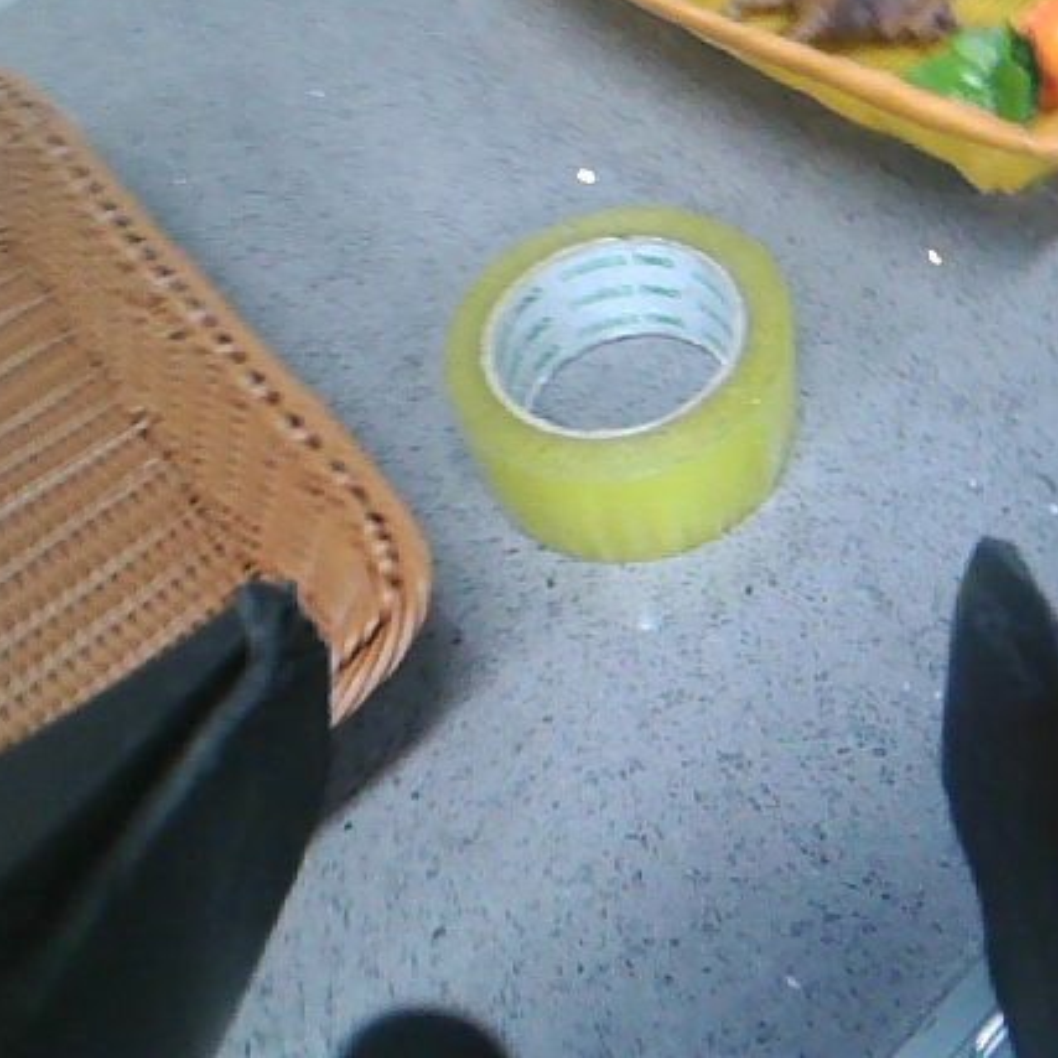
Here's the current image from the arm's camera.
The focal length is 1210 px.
how far is it the tape at column 620, row 494 to the brown basket at column 97, row 452 19.3 cm.
Can you tell how far the tape at column 620, row 494 is from the camera? 34.9 cm.
is the tape at column 620, row 494 over 20 cm wide
True or false? False.
